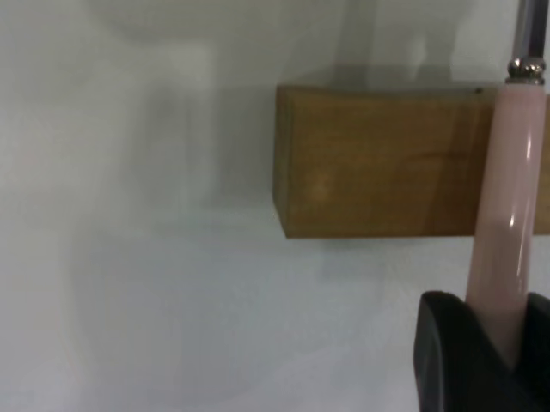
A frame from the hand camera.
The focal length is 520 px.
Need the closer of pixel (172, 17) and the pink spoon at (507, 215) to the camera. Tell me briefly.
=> Looks like the pink spoon at (507, 215).
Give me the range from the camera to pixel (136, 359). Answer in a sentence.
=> Its depth is about 17.1 cm.
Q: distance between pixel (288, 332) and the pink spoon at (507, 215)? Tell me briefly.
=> Approximately 8.6 cm.
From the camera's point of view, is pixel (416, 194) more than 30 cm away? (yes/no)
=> No
